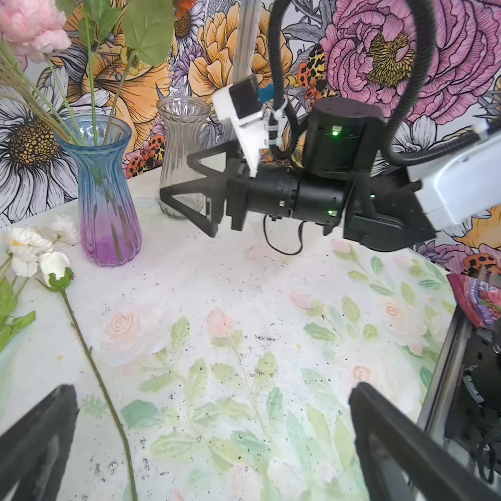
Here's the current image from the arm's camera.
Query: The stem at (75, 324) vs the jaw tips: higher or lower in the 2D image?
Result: The stem at (75, 324) is higher in the 2D image.
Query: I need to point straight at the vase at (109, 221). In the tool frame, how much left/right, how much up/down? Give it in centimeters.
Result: The in-plane displacement from the gripper axis to the vase at (109, 221) amounts to 16.5 cm left and 9.0 cm down.
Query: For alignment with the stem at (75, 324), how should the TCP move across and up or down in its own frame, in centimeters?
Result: The sideways and vertical offset from the gripper's axis to the stem at (75, 324) is 20.2 cm left and 20.3 cm down.
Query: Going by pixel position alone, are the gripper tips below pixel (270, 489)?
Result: No.
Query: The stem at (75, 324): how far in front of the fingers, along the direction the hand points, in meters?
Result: Around 0.263 m forward.
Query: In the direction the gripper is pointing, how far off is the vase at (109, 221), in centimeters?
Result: Around 36.0 cm to go.
